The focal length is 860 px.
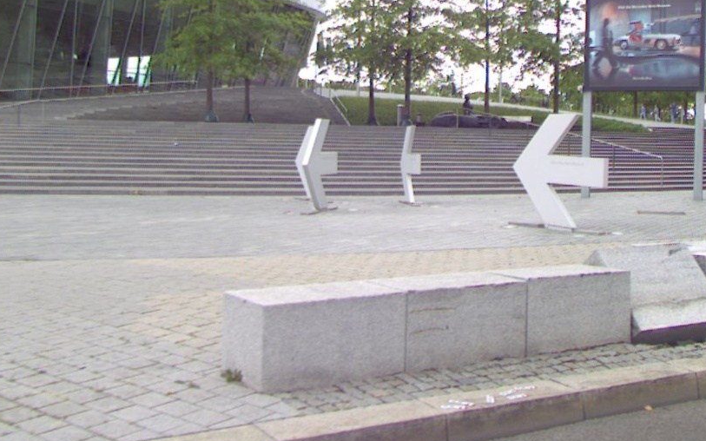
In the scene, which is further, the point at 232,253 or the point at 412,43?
the point at 412,43

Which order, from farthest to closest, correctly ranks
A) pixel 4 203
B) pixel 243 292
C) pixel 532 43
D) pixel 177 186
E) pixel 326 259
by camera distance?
pixel 532 43
pixel 177 186
pixel 4 203
pixel 326 259
pixel 243 292

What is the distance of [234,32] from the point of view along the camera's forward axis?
39.2 m

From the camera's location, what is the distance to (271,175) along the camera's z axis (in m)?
24.9

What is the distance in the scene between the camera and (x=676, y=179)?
30355 millimetres

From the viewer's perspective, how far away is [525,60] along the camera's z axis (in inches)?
1834

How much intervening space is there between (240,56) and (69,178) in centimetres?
1603

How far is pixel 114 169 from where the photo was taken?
24.9m

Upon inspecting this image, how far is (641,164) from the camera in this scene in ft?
106

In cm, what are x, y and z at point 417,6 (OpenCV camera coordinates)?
(307, -990, 4076)

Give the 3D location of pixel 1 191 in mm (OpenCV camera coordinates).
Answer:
(-8866, -708, 21736)

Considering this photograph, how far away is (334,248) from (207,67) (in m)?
31.0

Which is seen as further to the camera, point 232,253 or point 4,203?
point 4,203

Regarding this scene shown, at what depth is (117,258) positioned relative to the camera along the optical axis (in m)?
9.18

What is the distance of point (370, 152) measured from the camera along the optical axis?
30.4 m

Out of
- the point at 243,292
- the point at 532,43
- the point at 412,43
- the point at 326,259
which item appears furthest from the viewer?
the point at 532,43

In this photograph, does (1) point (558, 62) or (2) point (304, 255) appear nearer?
(2) point (304, 255)

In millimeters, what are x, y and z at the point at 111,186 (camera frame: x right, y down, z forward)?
(-6421, -887, 22902)

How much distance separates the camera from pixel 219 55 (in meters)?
37.2

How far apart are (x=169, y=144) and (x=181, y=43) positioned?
907cm

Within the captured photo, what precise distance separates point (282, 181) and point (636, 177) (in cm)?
1289

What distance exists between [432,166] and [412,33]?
12.9m

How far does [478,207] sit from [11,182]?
1255cm
